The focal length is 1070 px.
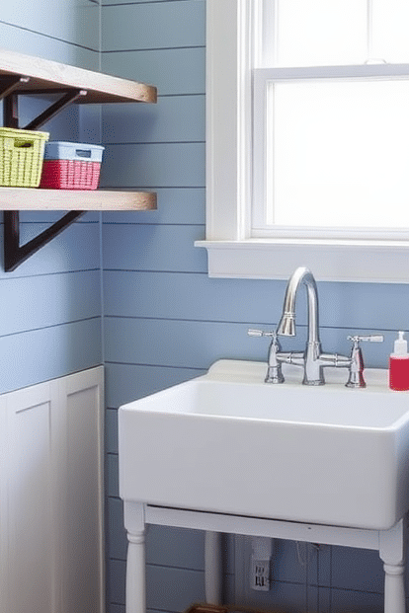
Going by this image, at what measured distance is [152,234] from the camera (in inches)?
120

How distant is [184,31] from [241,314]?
31.6 inches

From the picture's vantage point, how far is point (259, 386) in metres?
2.80

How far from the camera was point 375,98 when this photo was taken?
285 centimetres

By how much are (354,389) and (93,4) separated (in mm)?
1304

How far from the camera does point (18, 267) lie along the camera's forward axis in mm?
2660

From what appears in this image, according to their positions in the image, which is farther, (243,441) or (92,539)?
(92,539)

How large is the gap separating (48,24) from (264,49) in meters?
0.59

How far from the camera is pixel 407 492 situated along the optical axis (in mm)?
2390

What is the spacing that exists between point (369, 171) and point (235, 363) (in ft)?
2.10

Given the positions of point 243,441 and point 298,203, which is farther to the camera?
point 298,203

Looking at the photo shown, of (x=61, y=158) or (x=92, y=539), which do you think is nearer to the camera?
(x=61, y=158)

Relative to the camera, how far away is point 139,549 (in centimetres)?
261

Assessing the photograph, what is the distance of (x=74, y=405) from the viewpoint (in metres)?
2.94

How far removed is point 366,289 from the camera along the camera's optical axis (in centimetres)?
281

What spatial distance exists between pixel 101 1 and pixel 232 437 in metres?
1.38

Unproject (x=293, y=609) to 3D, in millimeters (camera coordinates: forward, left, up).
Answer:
(2931, -245, -828)

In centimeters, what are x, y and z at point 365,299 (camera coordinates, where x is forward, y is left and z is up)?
(281, -43, 2)

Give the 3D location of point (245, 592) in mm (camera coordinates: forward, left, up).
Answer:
(2996, -116, -797)

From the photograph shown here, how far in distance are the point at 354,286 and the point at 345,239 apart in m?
0.14

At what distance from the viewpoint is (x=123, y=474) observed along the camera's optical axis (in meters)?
2.54
